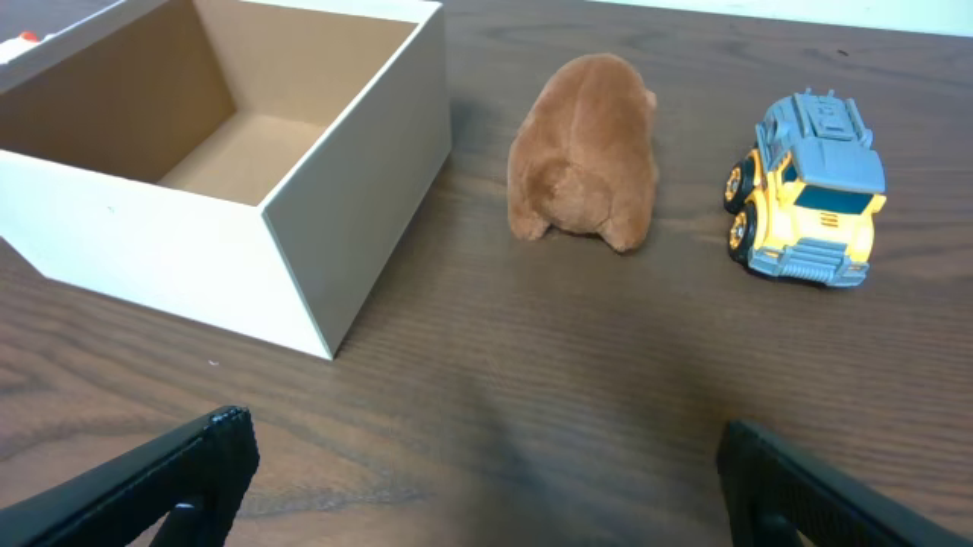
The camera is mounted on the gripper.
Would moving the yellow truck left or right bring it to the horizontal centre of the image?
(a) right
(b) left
(b) left
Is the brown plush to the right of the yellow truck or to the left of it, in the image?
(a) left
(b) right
(a) left
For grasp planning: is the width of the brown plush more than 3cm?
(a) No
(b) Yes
(b) Yes
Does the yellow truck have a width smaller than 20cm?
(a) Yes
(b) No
(a) Yes
